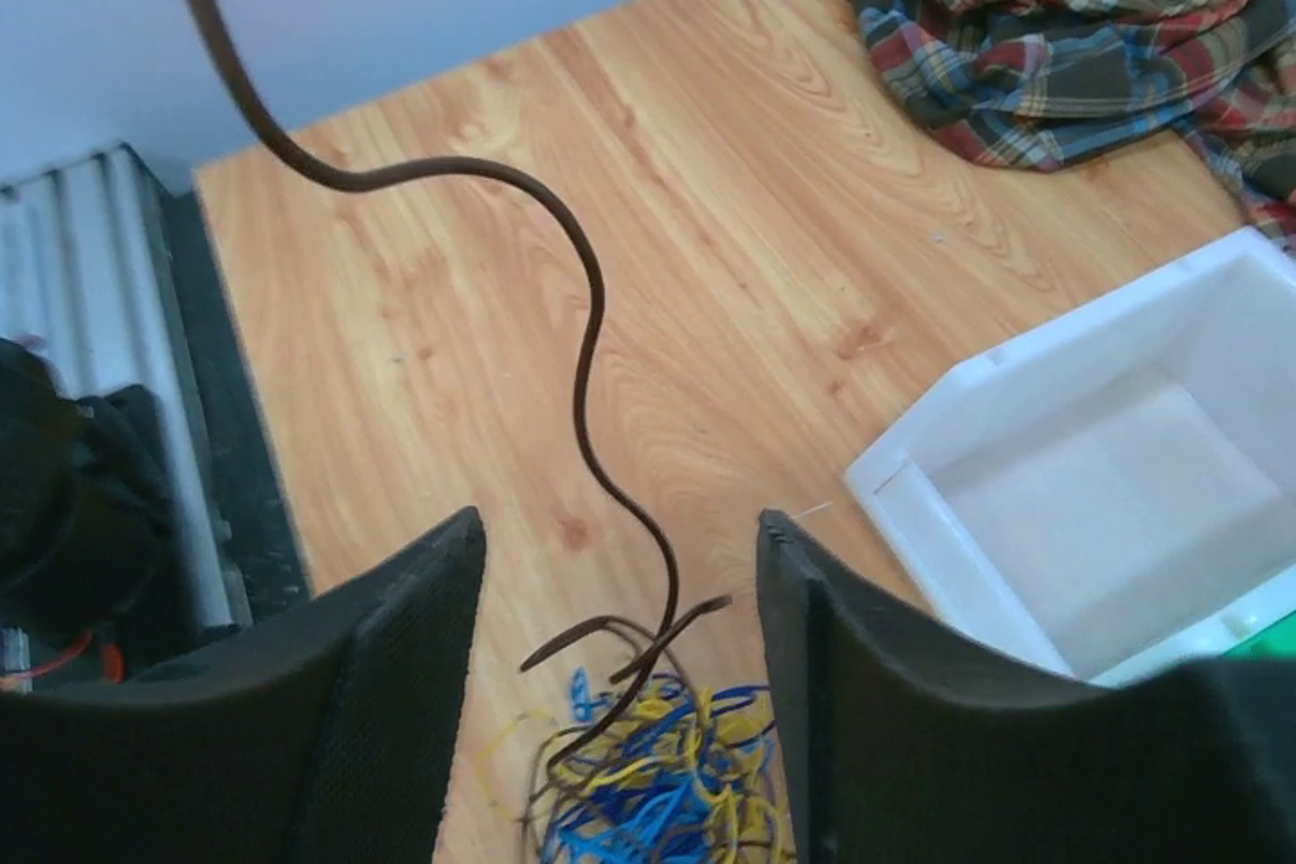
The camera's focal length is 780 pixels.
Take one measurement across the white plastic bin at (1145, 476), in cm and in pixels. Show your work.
True size ≈ 12.2 cm
Opposite edges: (1069, 313), (1256, 633)
Size in the image = √((1256 − 1069)² + (633 − 313)²) = 371 px
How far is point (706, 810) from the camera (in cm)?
28.1
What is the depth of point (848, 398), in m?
0.370
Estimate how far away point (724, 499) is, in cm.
35.0
